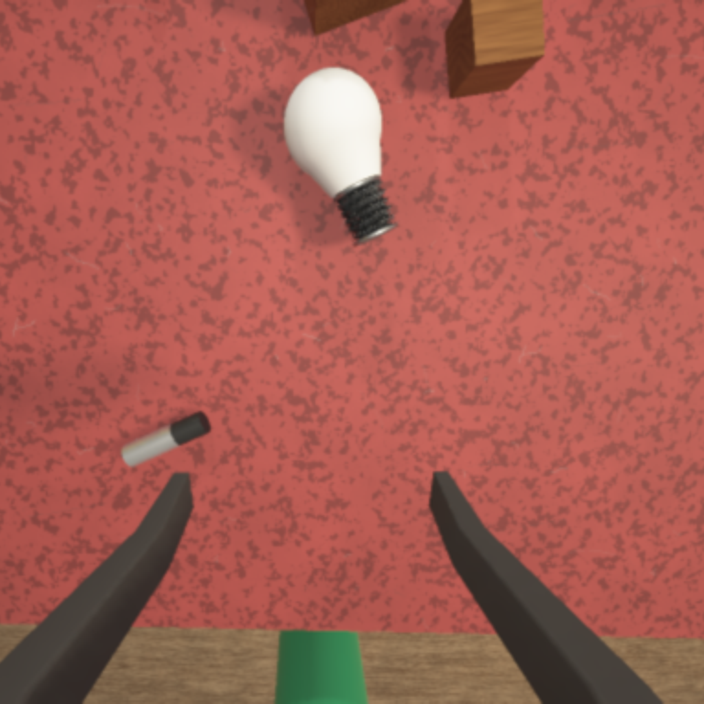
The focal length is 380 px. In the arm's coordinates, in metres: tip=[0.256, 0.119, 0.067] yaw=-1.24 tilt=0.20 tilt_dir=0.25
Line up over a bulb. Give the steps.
Bulb: at (341, 147)
Spot straight below the gripper: (307, 377)
Error right in the image ≈ 0.014 m
Error up in the image ≈ 0.115 m
Image right, in the arm's axes = (cos(yaw), sin(yaw)) = (cos(-1.24), sin(-1.24)) = (0.325, -0.946)
Image up, in the arm's axes = (-sin(yaw), cos(yaw)) = (0.946, 0.325)
Move = error right × image right + error up × image up = 0.014 × (0.325, -0.946) + 0.115 × (0.946, 0.325) = (0.113, 0.024) m
Goal = tip + move = (0.256, 0.119) + (0.113, 0.024) = (0.369, 0.143) m
Distance to move = √(0.113² + 0.024²) = 0.116 m
Lined up before moving (within 0.02 m)? 0.116 ≥ 0.02, so no
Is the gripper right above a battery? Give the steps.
Battery: at (165, 439)
Spot straight below the gripper: (307, 377)
Error right in the image ≈ -0.082 m
Error up in the image ≈ -0.033 m
Image right, in the arm's axes = (cos(yaw), sin(yaw)) = (cos(-1.24), sin(-1.24)) = (0.325, -0.946)
Image up, in the arm's axes = (-sin(yaw), cos(yaw)) = (0.946, 0.325)
Move = error right × image right + error up × image up = -0.082 × (0.325, -0.946) + (-0.033) × (0.946, 0.325) = (-0.058, 0.067) m
Goal = tip + move = (0.256, 0.119) + (-0.058, 0.067) = (0.198, 0.186) m
Distance to move = √((-0.058)² + 0.067²) = 0.089 m
Lined up (within 0.02 m)? 0.089 ≥ 0.02, so no
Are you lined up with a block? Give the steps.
Block: at (492, 44)
Spot straight below the gripper: (307, 377)
Error right in the image ≈ 0.082 m
Error up in the image ≈ 0.161 m
Image right, in the arm's axes = (cos(yaw), sin(yaw)) = (cos(-1.24), sin(-1.24)) = (0.325, -0.946)
Image up, in the arm's axes = (-sin(yaw), cos(yaw)) = (0.946, 0.325)
Move = error right × image right + error up × image up = 0.082 × (0.325, -0.946) + 0.161 × (0.946, 0.325) = (0.179, -0.025) m
Goal = tip + move = (0.256, 0.119) + (0.179, -0.025) = (0.435, 0.094) m
Distance to move = √(0.179² + (-0.025)²) = 0.181 m
Lined up (within 0.02 m)? 0.181 ≥ 0.02, so no
